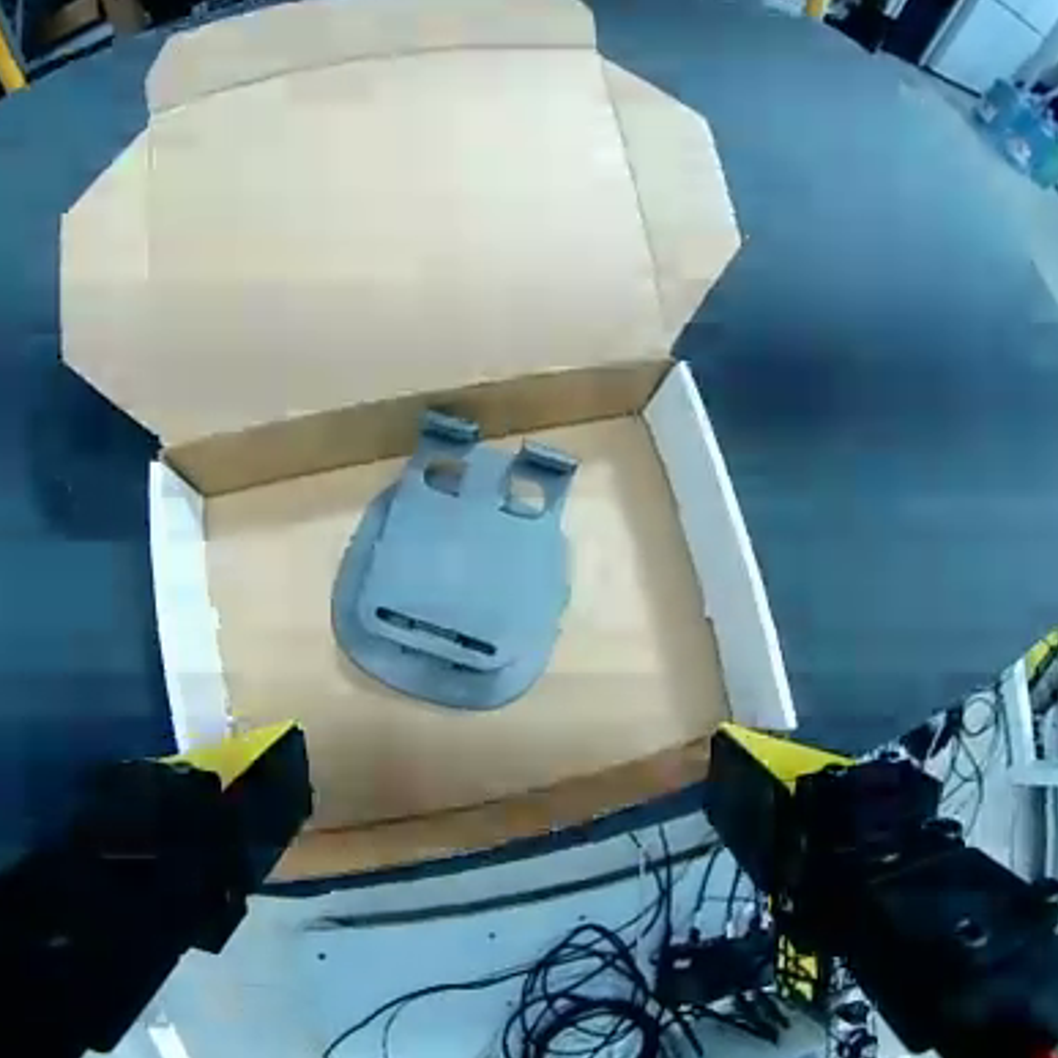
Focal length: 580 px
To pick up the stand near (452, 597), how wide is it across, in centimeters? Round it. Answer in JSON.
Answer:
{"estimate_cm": 8}
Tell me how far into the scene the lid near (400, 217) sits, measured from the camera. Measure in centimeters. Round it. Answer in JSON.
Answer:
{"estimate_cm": 19}
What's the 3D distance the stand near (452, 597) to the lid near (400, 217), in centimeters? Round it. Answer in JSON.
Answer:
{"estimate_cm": 14}
